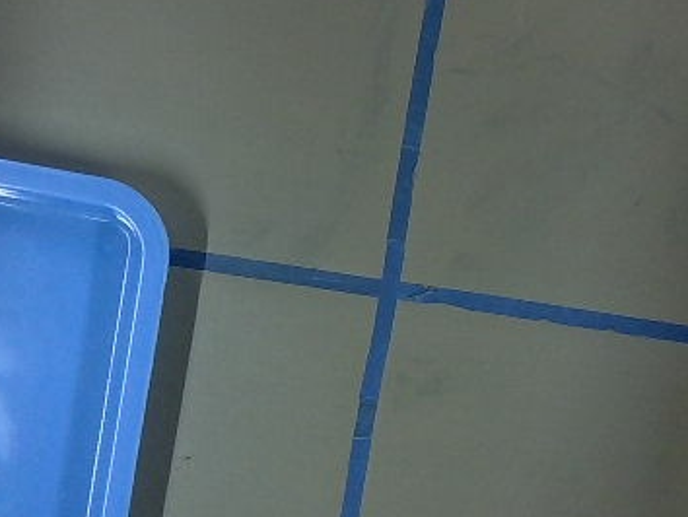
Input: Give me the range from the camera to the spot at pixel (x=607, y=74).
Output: 470 millimeters, roughly.
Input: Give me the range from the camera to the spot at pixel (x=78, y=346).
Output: 485 millimeters, roughly.
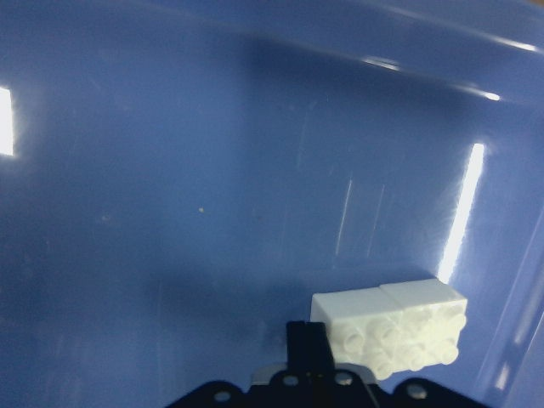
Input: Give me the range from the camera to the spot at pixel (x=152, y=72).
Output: 124 millimeters, roughly.
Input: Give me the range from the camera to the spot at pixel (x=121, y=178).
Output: 131 millimeters, roughly.
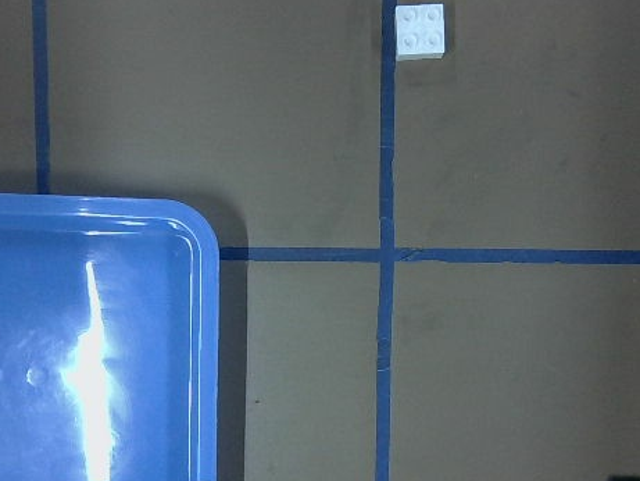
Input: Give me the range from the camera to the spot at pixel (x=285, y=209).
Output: 462 millimeters, roughly.
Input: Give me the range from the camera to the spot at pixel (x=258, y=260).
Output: 465 millimeters, roughly.
